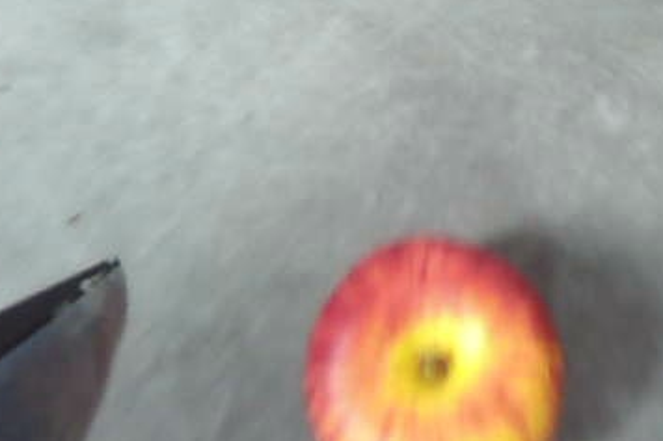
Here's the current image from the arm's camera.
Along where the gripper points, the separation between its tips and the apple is 2.1 inches.
